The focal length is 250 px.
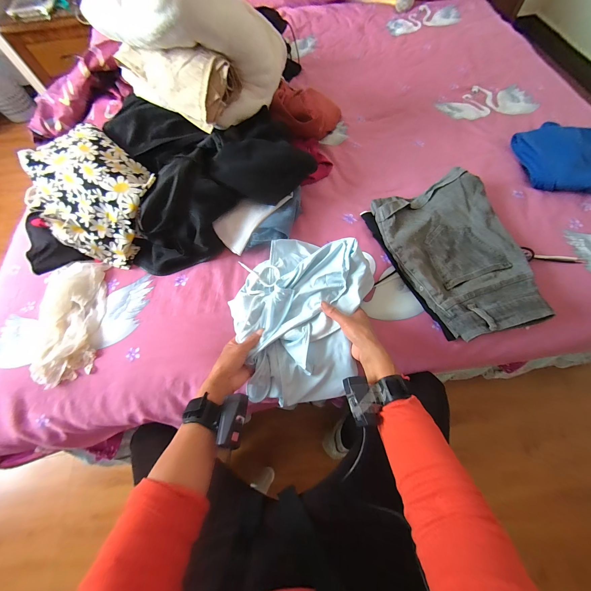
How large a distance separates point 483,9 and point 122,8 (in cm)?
149.2

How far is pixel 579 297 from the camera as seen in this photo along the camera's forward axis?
52.9 centimetres

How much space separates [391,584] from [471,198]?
27.22 inches

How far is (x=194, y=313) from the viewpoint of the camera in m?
0.515

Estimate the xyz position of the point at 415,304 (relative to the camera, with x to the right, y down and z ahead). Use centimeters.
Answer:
(24.7, 1.8, 51.6)

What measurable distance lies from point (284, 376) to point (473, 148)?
814 mm

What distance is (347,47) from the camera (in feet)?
3.490

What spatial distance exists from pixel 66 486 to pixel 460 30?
2346 millimetres

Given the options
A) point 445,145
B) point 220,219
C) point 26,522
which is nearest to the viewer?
point 220,219

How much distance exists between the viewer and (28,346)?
1.636ft

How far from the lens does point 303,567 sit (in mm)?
324

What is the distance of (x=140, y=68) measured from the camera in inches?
21.58

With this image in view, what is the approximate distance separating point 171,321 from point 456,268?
588 mm

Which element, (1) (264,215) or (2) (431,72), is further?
(2) (431,72)

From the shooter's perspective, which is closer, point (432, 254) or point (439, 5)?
point (432, 254)

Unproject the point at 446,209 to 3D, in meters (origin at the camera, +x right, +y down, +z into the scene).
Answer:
(0.343, -0.196, 0.568)

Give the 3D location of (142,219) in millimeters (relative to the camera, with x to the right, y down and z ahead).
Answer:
(-318, -158, 519)

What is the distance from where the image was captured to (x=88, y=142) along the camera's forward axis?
544mm

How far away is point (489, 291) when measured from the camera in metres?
0.469

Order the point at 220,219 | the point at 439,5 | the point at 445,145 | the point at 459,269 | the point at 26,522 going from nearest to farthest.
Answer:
the point at 459,269 → the point at 220,219 → the point at 445,145 → the point at 26,522 → the point at 439,5

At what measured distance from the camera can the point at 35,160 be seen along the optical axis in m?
0.546

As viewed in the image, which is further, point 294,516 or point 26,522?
point 26,522

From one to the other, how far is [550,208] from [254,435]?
106.7cm
